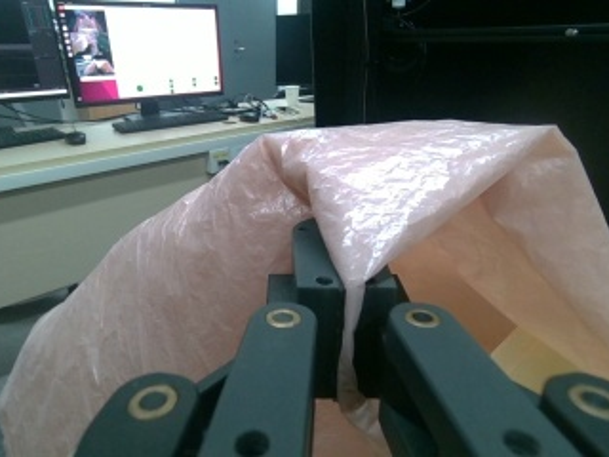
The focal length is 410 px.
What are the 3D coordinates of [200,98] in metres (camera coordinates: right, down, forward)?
(-0.447, -0.560, 1.750)

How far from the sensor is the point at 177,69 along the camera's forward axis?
163.4 cm

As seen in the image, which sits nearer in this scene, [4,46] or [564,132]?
[564,132]

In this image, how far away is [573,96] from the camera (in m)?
1.100

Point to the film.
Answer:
[413, 200]

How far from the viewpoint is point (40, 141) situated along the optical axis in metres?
1.287

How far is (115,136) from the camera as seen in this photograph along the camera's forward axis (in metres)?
1.394

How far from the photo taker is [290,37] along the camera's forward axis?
207.5 cm

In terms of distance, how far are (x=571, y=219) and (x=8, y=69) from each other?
1.639 metres

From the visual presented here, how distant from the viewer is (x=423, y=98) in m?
1.418

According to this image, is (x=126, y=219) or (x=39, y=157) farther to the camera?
(x=126, y=219)

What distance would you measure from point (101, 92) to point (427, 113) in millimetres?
1172

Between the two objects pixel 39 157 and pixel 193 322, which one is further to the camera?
pixel 39 157

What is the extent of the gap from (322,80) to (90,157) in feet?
2.539

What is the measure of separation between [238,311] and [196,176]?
53.92 inches

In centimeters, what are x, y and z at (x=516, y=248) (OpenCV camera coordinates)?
(8.1, 0.8, 16.2)

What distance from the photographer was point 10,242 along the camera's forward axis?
1130 mm

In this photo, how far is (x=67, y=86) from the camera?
4.624 ft
